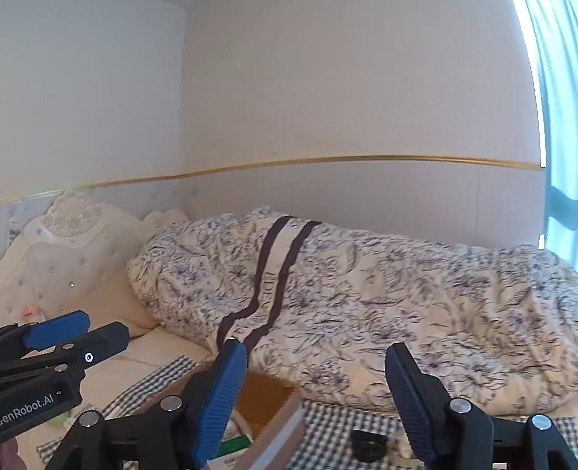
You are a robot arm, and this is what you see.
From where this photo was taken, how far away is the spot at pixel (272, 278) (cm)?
98 centimetres
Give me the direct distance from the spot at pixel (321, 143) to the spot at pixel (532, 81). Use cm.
110 centimetres
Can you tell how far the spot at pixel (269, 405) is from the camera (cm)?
51 centimetres
